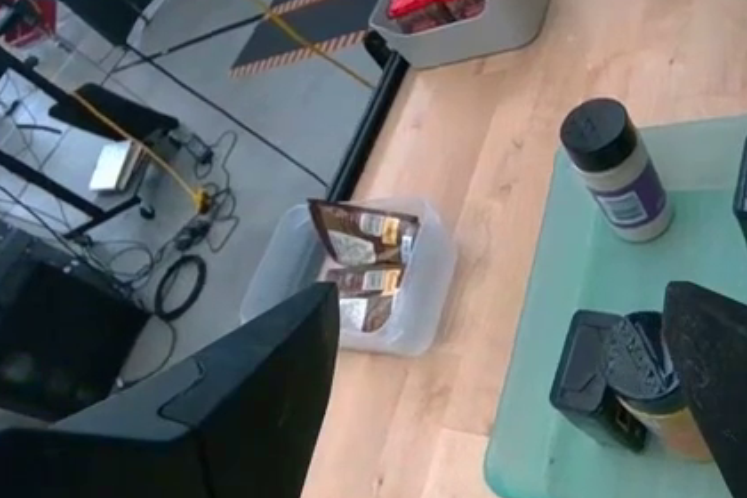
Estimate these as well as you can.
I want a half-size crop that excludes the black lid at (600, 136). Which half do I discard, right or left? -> right
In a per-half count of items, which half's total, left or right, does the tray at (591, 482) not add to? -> left
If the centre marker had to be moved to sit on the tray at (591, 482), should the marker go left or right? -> right
